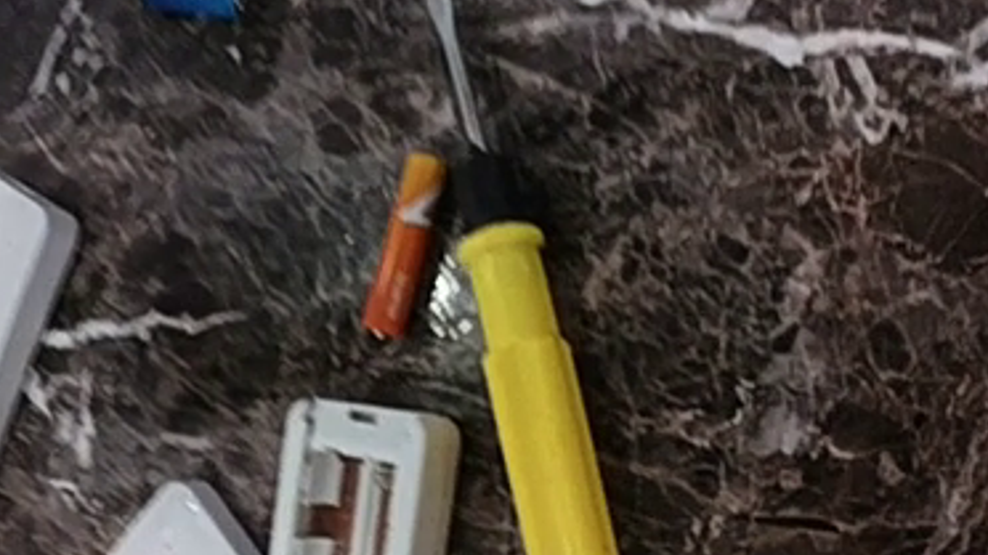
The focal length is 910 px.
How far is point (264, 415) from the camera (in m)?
0.229
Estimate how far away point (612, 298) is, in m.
0.195
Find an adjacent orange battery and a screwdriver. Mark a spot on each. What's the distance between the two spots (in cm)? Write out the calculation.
Adjacent orange battery: pixel (399, 274), depth ≈ 20.8 cm
Screwdriver: pixel (548, 452), depth ≈ 17.9 cm
Offset across the image ≈ 4.8 cm
Depth offset = 20.8 − 17.9 = 2.9 cm
Straight-line distance = √(offset across the image² + depth offset²) = √(4.8² + 2.9²) = 5.6 cm
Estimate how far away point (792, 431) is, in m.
0.175
